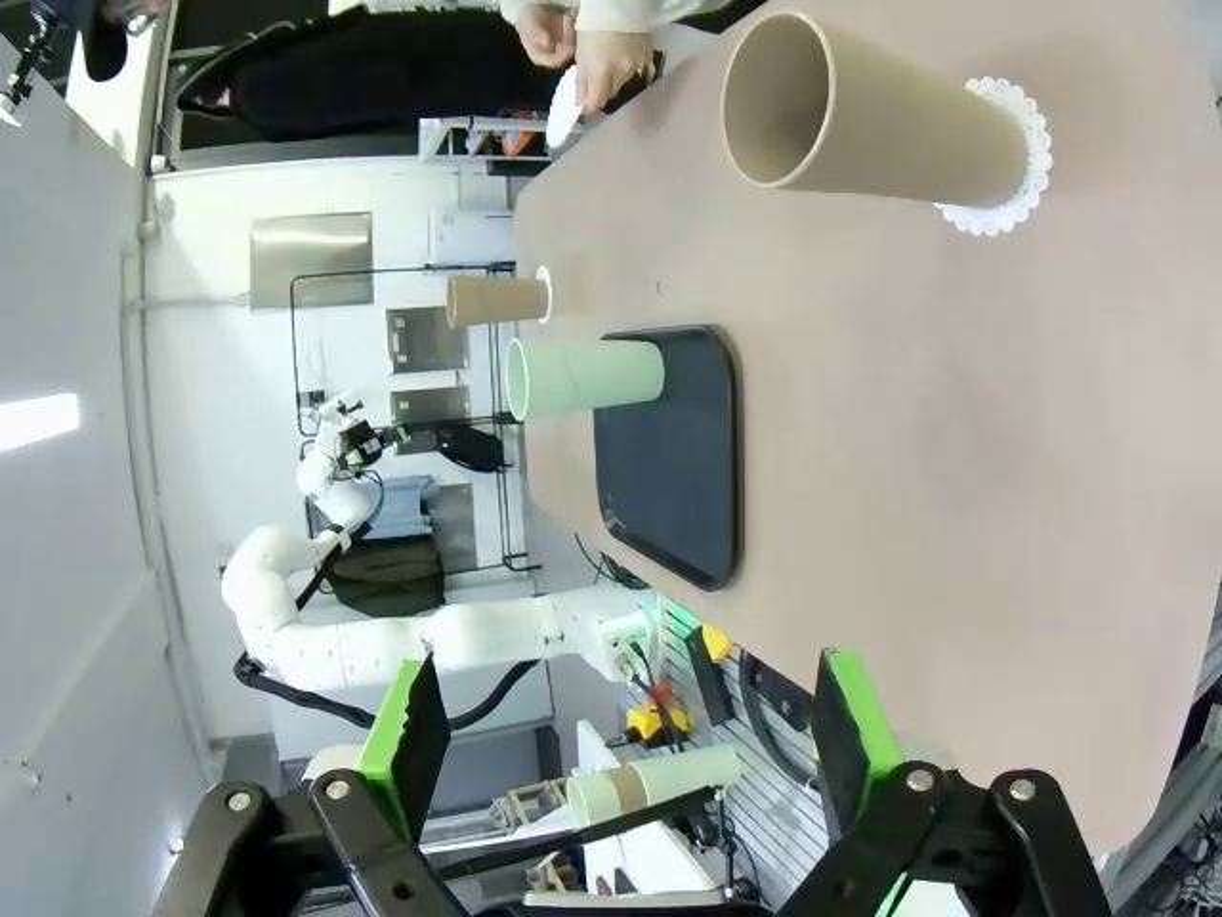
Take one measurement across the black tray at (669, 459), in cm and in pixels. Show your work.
Physical size ≈ 26.3 cm
Edge pixels: (665, 329), (669, 568)
Apparent size = √((669 - 665)² + (568 - 329)²) = 239 px
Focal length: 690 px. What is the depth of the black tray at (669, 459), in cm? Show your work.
Distance from the camera = focal length · physical size / apparent size = 690 · 26.3 / 239 = 75.9 cm
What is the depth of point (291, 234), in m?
3.883
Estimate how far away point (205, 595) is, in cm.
417.2
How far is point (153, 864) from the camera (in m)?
2.932
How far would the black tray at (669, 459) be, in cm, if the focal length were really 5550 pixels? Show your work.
Distance from the camera = focal length · physical size / apparent size = 5550 · 26.3 / 239 = 610.7 cm
